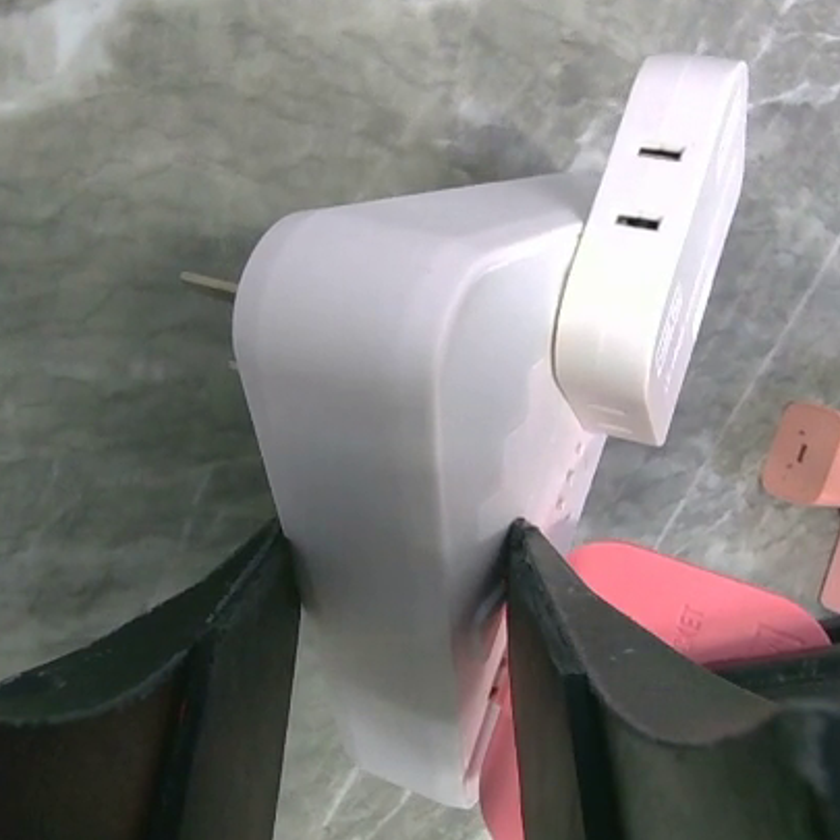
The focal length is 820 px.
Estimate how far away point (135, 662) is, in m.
0.082
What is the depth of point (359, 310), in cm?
9.8
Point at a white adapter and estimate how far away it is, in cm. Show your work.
Location: (664, 204)
Edges: (595, 428), (706, 58)
Size in the image = sqrt((706 - 595)**2 + (428 - 58)**2) = 386 px
True size ~ 6.4 cm
Depth = focal length * true size / size in the image = 820 * 6.4 / 386 = 13.6 cm
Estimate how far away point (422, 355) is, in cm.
9.7
